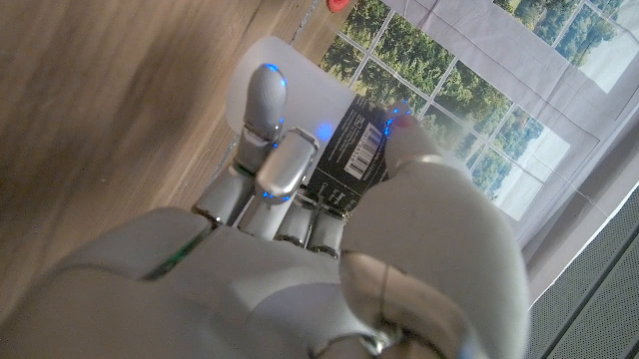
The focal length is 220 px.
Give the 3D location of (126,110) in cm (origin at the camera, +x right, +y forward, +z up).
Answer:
(-11.6, 13.2, 4.2)

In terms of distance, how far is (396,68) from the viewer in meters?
0.578

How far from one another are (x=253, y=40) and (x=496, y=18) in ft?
2.203

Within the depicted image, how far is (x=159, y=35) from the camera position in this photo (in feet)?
0.406

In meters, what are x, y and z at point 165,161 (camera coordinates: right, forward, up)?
(-0.140, 0.198, 0.022)

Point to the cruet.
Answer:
[329,120]

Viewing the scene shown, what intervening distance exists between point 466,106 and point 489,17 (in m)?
0.205

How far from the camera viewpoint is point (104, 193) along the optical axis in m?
0.153

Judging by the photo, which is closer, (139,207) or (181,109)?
(181,109)

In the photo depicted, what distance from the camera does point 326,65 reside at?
56.9 cm

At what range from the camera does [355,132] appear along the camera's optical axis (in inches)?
4.70

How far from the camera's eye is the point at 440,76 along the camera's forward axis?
0.582 meters

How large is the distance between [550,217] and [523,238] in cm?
9.1

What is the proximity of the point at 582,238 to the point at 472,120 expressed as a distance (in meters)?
0.445

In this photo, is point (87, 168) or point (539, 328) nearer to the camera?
point (87, 168)

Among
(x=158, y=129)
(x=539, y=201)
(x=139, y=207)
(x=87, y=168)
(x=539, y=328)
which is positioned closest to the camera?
(x=87, y=168)

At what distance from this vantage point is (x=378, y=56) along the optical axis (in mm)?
573

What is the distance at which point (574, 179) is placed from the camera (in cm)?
62.3
